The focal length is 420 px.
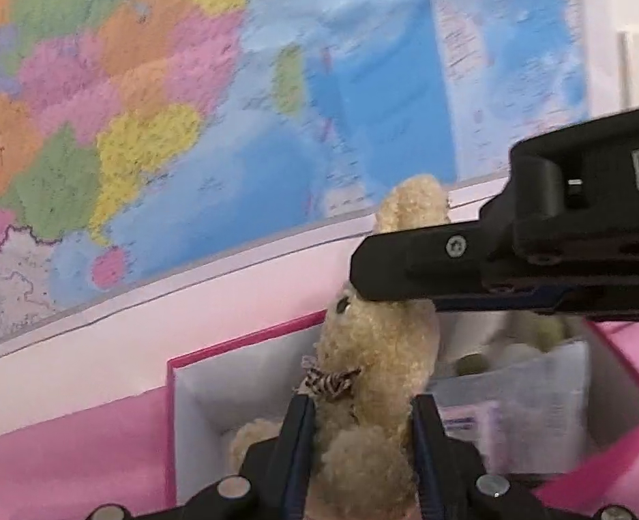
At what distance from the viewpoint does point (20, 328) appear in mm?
301

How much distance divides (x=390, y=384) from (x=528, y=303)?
4.6 cm

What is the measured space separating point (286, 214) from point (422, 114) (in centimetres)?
11.8

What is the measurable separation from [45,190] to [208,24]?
16.0 cm

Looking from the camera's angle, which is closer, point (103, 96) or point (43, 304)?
point (103, 96)

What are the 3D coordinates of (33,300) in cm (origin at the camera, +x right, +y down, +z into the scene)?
(-24.2, 2.7, 29.2)

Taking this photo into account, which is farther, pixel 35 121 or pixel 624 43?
pixel 624 43

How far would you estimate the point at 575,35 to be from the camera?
25.2cm

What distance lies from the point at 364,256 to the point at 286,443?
53 mm

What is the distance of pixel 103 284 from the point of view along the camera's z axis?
0.297 m

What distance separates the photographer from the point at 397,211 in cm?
13.2

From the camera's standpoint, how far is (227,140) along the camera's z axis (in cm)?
26.4

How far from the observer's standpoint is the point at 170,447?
22.6 centimetres

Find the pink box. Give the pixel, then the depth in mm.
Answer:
(240,351), 289 mm

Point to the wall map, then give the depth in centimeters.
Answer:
(57,78), 22.1 centimeters

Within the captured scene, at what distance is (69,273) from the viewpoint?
28.8 cm

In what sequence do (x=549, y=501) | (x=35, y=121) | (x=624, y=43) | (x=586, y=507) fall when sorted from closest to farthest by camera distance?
(x=549, y=501) → (x=586, y=507) → (x=35, y=121) → (x=624, y=43)

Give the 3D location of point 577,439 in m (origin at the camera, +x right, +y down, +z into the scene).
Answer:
(0.139, 0.095, 0.180)

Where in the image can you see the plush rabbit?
(377, 379)

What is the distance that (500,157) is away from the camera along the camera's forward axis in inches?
11.68
